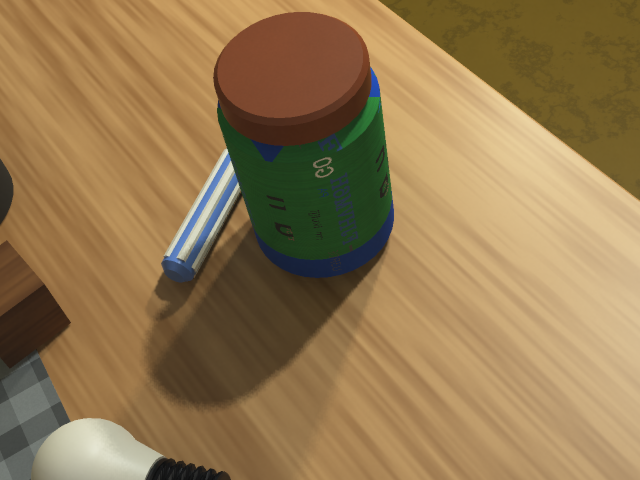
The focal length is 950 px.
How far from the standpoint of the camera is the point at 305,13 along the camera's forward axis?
372 millimetres

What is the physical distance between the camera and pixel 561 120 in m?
1.295

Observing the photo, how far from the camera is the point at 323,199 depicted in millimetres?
375

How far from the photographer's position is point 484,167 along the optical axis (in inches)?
17.72

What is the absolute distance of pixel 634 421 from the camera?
0.369 m

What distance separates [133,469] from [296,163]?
4.99 inches

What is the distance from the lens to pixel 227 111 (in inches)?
13.91

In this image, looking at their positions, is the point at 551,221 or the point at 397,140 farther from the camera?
the point at 397,140

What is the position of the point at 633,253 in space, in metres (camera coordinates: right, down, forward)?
(0.136, 0.006, 0.413)

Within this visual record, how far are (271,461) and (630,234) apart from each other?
18.4 centimetres

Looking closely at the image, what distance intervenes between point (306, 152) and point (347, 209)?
0.040 m

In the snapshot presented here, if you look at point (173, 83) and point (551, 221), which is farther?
point (173, 83)

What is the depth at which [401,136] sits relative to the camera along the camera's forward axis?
46.8cm

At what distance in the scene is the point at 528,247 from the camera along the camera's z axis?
1.383ft

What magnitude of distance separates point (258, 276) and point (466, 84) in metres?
0.148

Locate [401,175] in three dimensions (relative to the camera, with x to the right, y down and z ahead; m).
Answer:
(0.039, -0.031, 0.454)

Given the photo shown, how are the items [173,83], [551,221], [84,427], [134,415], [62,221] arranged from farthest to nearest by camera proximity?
1. [173,83]
2. [62,221]
3. [551,221]
4. [134,415]
5. [84,427]
